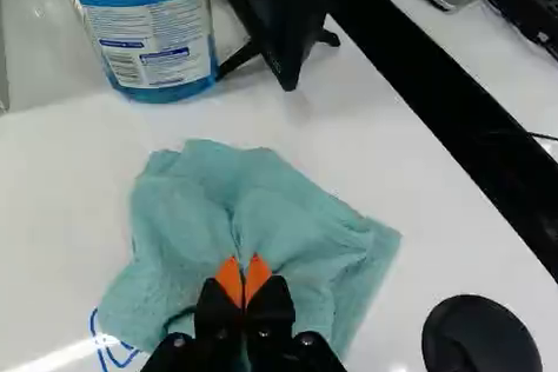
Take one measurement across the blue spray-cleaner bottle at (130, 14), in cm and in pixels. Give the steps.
True size ~ 10.0 cm
Endpoints: (84, 20), (209, 6)
Apparent size = sqrt((209 - 84)**2 + (20 - 6)**2) = 126 px
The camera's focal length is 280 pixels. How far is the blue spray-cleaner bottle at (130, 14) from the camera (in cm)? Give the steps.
Depth = focal length * true size / apparent size = 280 * 10.0 / 126 = 22.2 cm
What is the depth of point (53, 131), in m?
0.281
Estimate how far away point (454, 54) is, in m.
0.318
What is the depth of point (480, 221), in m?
0.245
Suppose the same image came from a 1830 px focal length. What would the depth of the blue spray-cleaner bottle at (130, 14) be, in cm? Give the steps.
Depth = focal length * true size / apparent size = 1830 * 10.0 / 126 = 145.2 cm
